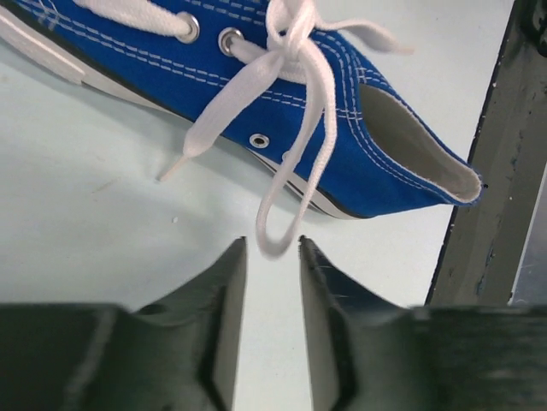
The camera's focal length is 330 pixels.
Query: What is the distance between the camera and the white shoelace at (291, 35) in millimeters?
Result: The white shoelace at (291, 35) sits about 107 mm away.
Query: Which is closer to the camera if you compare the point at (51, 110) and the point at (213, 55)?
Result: Going with the point at (213, 55).
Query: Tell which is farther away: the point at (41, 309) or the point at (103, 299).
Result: The point at (103, 299) is the farther one.
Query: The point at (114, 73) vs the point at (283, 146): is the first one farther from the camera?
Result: No
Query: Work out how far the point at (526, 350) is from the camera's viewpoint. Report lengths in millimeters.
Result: Depth: 32 mm.
